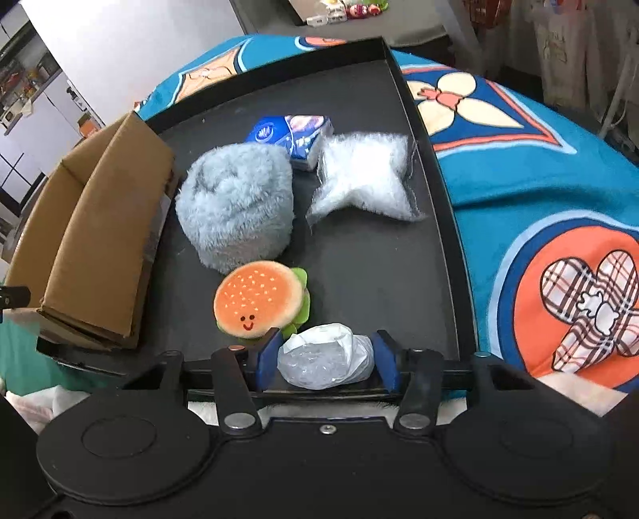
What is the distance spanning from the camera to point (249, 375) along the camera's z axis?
0.279ft

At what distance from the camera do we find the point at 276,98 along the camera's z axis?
282 mm

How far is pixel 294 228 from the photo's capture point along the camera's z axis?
19.9 centimetres

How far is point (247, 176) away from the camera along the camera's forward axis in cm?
15.2

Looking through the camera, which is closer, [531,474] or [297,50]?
[531,474]

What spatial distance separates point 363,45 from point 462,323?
28.8 centimetres

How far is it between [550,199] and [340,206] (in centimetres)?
14.8

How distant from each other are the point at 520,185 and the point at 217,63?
51.4 centimetres

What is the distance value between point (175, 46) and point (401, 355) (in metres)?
1.577

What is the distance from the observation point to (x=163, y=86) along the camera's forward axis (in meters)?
0.456

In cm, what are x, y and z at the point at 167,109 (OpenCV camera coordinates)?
(-20.9, -19.9, 30.8)

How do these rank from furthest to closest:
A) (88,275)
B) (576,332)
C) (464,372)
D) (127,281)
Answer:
(127,281) → (88,275) → (576,332) → (464,372)

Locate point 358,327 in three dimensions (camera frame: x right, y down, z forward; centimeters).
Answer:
(1.6, 3.5, 16.0)

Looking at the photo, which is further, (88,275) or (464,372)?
(88,275)

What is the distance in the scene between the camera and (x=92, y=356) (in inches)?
7.72

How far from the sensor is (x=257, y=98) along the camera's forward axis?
29.4 cm

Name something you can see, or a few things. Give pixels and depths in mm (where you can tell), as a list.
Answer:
- white furry star (366, 176): 175 mm
- box (92, 240): 155 mm
- burger plush (260, 300): 152 mm
- crumpled clear plastic bag (326, 357)
- blue tissue pack (292, 134): 216 mm
- blue patterned blanket (539, 180): 164 mm

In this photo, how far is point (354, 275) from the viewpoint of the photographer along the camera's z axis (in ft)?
0.571
